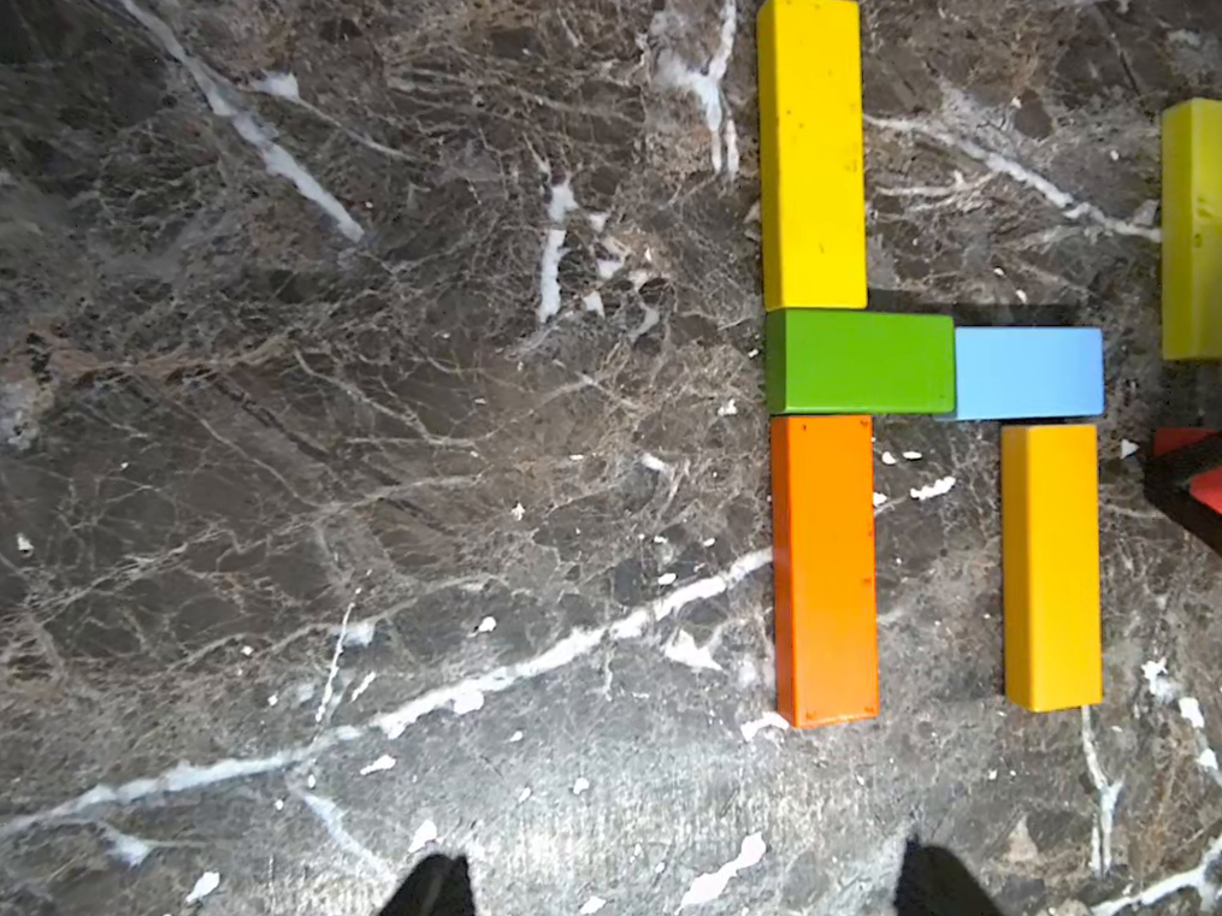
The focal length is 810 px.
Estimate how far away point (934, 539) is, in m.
0.278
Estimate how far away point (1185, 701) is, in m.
0.311
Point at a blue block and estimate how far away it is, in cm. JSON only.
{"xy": [1026, 368], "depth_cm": 27.1}
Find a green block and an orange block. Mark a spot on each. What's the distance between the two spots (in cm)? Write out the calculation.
Green block: pixel (850, 364), depth: about 25.1 cm
Orange block: pixel (826, 529), depth: about 24.9 cm
Difference across the image: about 4.8 cm
Depth difference = 25.1 - 24.9 = 0.2 cm
Distance = sqrt(difference across the image^2 + depth difference^2) = sqrt(4.8^2 + 0.2^2) = 4.8 cm
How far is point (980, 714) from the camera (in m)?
0.283
